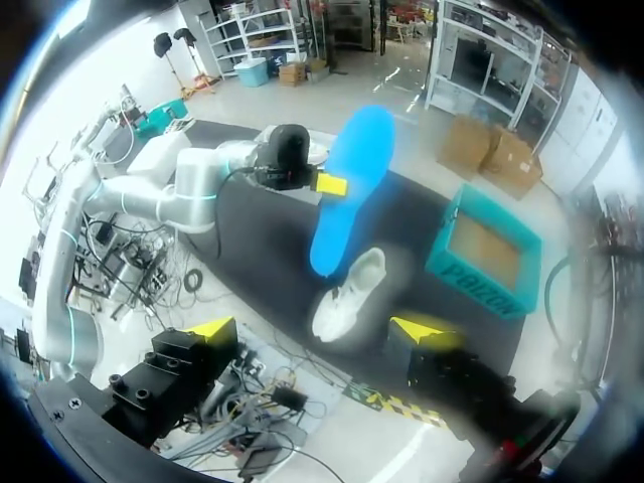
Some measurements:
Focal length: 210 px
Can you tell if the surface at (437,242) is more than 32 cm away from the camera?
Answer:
Yes.
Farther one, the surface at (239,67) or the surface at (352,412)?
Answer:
surface at (239,67)
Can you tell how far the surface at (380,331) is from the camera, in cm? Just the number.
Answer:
55
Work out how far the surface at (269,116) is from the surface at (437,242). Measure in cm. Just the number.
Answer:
264
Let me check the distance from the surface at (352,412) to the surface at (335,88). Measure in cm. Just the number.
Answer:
374
